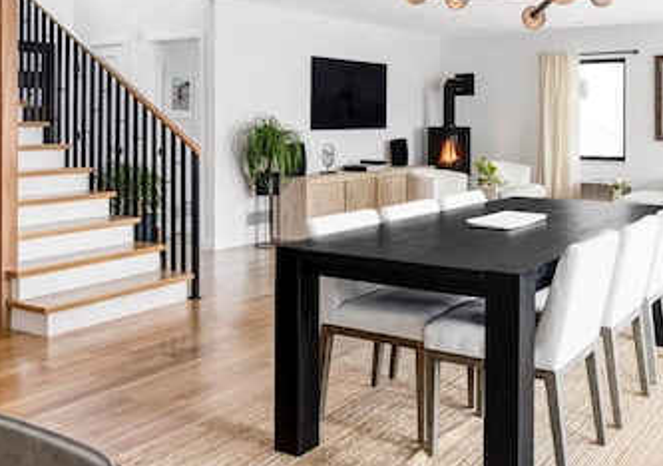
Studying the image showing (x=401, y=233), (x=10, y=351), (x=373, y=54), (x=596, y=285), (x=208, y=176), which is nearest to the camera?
(x=596, y=285)

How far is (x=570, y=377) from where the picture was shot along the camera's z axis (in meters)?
3.80

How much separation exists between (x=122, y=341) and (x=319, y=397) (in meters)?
1.86

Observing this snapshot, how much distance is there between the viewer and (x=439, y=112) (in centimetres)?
1049

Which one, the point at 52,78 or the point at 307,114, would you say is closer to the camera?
the point at 52,78

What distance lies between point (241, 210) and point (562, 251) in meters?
5.42

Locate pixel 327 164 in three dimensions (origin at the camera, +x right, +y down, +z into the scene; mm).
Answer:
(-32, -774, 8759)

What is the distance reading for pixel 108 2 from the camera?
8627 millimetres

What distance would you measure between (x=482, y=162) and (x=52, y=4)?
465 cm

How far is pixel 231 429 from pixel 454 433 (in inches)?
35.0

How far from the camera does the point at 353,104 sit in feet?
29.4

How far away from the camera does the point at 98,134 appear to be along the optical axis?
5946mm

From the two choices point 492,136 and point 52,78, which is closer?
point 52,78

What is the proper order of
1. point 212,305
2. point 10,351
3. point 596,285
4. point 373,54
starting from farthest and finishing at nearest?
point 373,54 > point 212,305 > point 10,351 > point 596,285

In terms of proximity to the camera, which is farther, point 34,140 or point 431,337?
point 34,140

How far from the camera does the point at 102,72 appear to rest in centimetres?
581

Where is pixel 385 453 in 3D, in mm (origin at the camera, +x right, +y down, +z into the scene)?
(210, 811, 3007)

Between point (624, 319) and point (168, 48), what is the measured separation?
6.24 metres

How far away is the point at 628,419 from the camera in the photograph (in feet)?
10.5

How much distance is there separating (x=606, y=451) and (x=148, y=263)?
11.8 ft

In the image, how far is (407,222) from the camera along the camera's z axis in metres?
3.67

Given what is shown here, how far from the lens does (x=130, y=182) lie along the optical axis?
5884mm

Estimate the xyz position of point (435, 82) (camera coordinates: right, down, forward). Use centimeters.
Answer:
(141, -205, 1043)
